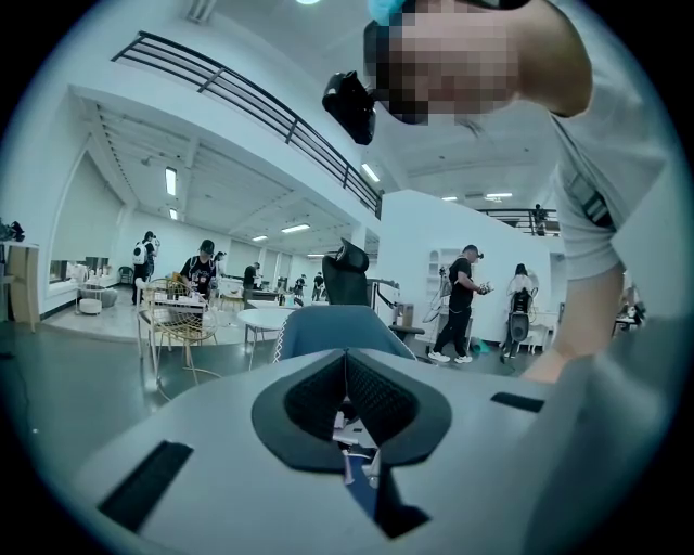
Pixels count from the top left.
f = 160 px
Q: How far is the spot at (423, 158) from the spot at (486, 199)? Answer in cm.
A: Approx. 379.3 cm
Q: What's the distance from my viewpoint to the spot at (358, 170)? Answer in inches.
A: Approx. 151.3 in
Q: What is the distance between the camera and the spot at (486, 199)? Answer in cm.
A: Approx. 572.1 cm
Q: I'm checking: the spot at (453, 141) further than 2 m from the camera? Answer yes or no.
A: Yes
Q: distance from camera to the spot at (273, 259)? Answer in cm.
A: Approx. 622.5 cm
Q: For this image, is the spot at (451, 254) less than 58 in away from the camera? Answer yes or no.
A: No
